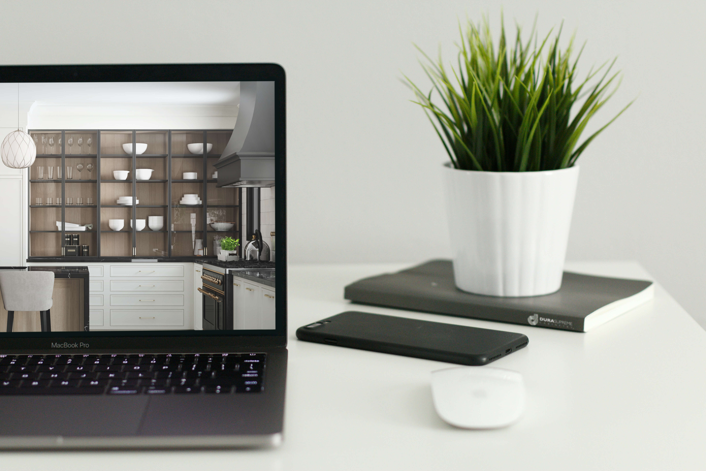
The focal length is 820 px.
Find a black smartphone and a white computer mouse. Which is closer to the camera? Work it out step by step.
Black smartphone: at (413, 338), depth ≈ 58.3 cm
White computer mouse: at (478, 396), depth ≈ 47.1 cm
Compare the depths: 47.1 < 58.3
Answer: white computer mouse
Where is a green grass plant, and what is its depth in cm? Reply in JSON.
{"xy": [513, 102], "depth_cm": 65.6}
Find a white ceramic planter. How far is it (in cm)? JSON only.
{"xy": [510, 229], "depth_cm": 66.0}
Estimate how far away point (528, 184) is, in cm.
65.1
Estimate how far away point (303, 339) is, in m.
0.61
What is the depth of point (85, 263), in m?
0.57
